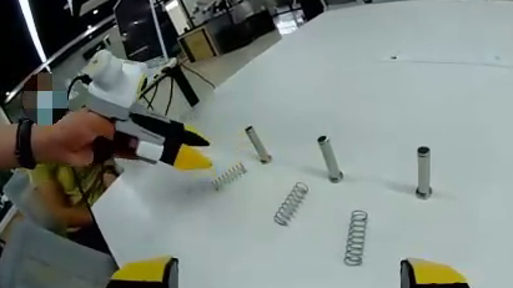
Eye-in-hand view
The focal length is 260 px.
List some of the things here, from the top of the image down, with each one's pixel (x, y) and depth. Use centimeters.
metal spring: [239, 168]; 38.5 cm
metal cylindrical pin: [335, 175]; 29.2 cm
metal cylindrical pin: [423, 191]; 22.9 cm
metal spring: [286, 211]; 28.8 cm
metal spring: [357, 228]; 23.8 cm

